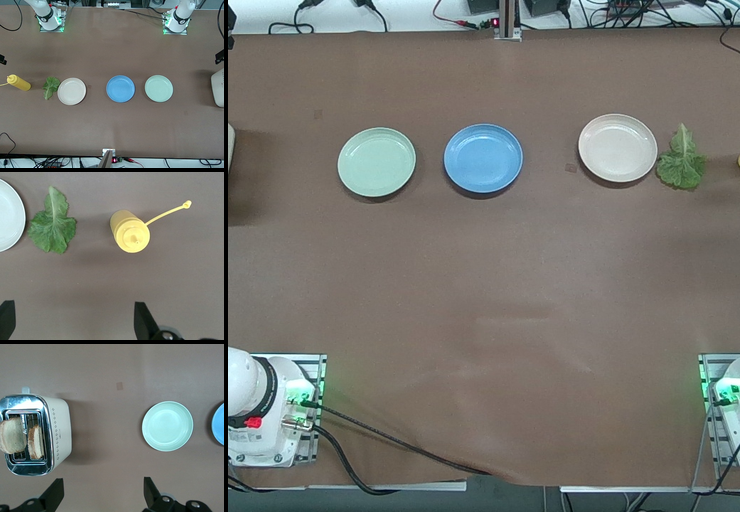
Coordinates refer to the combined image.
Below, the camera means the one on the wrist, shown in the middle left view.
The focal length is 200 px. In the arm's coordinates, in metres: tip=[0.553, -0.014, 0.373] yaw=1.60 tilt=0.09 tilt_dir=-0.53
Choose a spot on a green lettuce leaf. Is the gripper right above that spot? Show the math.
Green lettuce leaf: pixel (52, 224)
Going straight down, the gripper lands at: (91, 228)
Gap right in the image: about -0.100 m
Gap up in the image: about 0.015 m
Image right, in the arm's axes = (cos(yaw), sin(yaw)) = (cos(1.60), sin(1.60)) = (-0.029, 1.000)
Image up, in the arm's axes = (-sin(yaw), cos(yaw)) = (-1.000, -0.029)
Move = gap right * image right + gap up * image up = -0.100 * (-0.029, 1.000) + 0.015 * (-1.000, -0.029) = (-0.012, -0.100) m
Target = tip + move = (0.553, -0.014) + (-0.012, -0.100) = (0.541, -0.114) m
Length of the move = sqrt((-0.012)^2 + (-0.100)^2) = 0.101 m
Lined up (within 0.02 m)? 0.101 >= 0.02, so no
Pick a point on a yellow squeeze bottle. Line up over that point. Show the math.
Yellow squeeze bottle: pixel (130, 231)
Going straight down, the gripper lands at: (91, 228)
Gap right in the image: about 0.074 m
Gap up in the image: about 0.024 m
Image right, in the arm's axes = (cos(yaw), sin(yaw)) = (cos(1.60), sin(1.60)) = (-0.029, 1.000)
Image up, in the arm's axes = (-sin(yaw), cos(yaw)) = (-1.000, -0.029)
Move = gap right * image right + gap up * image up = 0.074 * (-0.029, 1.000) + 0.024 * (-1.000, -0.029) = (-0.026, 0.073) m
Target = tip + move = (0.553, -0.014) + (-0.026, 0.073) = (0.527, 0.059) m
Length of the move = sqrt((-0.026)^2 + 0.073^2) = 0.077 m
Lined up already (within 0.02 m)? 0.077 >= 0.02, so no
